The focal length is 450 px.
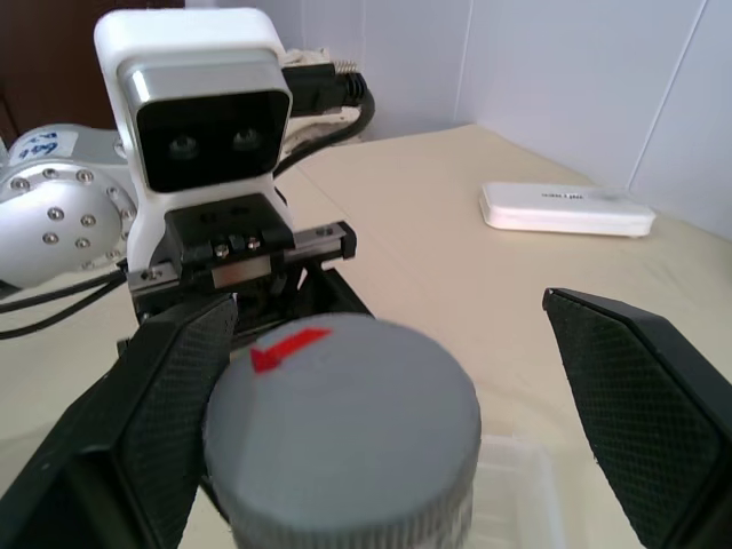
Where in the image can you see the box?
(515, 482)

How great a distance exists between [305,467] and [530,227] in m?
0.539

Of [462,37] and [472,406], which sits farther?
[462,37]

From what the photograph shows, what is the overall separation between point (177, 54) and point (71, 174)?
0.110m

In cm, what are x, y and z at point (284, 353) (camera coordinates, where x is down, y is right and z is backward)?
(1.6, -1.5, -8.8)

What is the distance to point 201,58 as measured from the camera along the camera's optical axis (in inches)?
4.55

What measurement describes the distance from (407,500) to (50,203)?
0.196 metres

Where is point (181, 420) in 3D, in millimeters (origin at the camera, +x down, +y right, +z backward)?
(22, -27, -68)

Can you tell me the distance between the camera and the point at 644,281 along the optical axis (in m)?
0.465

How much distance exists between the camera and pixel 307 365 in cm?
8.6

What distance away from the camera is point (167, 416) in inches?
2.52

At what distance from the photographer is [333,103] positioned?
0.163 meters

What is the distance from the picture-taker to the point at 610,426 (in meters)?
0.077

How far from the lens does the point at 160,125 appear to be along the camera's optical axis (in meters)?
0.115

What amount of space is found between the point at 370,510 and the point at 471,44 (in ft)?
2.973

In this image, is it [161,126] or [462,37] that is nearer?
[161,126]

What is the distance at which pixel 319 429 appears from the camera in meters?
0.074

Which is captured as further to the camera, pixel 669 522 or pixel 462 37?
pixel 462 37
